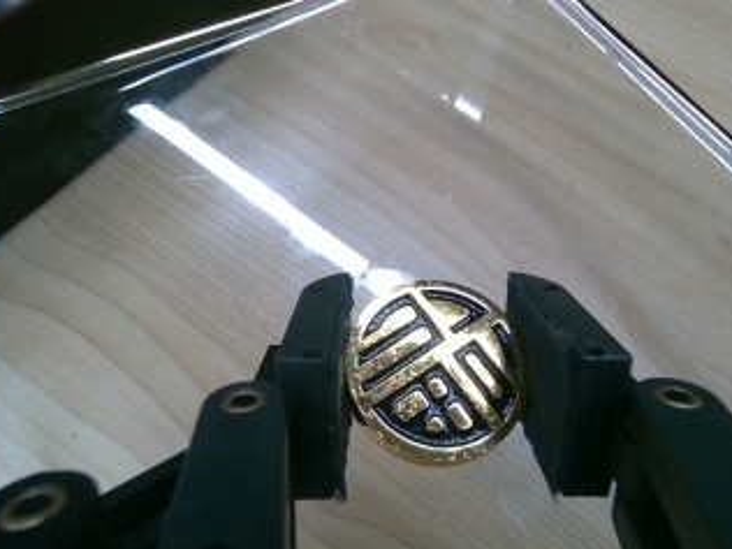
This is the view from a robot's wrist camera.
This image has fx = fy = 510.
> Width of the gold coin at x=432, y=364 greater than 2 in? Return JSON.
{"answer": false}
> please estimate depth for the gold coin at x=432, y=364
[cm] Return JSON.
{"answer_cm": 9.0}
